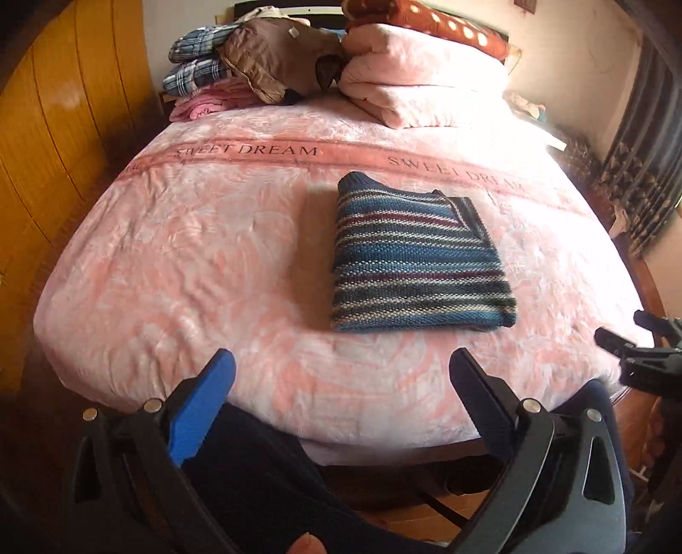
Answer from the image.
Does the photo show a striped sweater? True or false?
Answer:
True.
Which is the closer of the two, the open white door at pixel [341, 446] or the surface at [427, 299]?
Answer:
I can't spot any open white door.
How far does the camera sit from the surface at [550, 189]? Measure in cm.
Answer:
63.2 centimetres from the camera.
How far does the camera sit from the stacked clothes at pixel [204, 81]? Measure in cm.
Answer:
65.1 centimetres, roughly.
